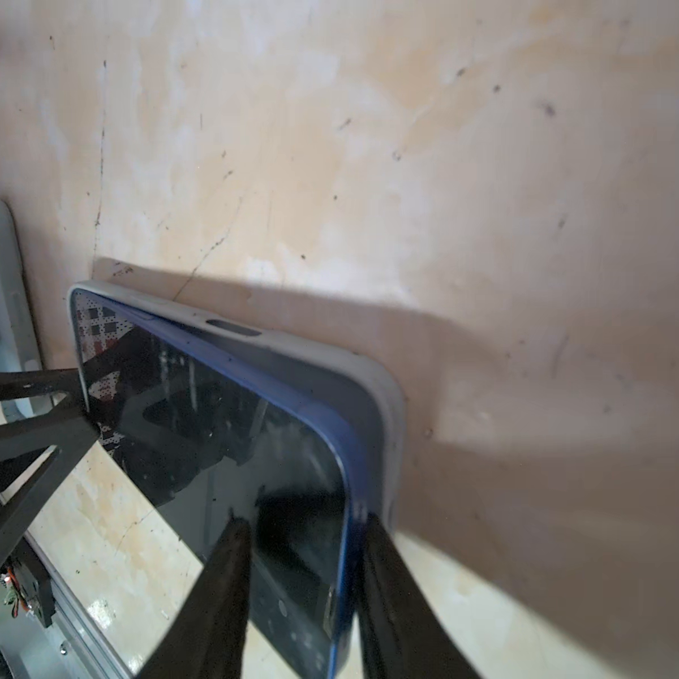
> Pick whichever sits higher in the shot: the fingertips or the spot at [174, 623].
the fingertips
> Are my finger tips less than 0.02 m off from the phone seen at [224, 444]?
no
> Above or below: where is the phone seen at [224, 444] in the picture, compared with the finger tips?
above
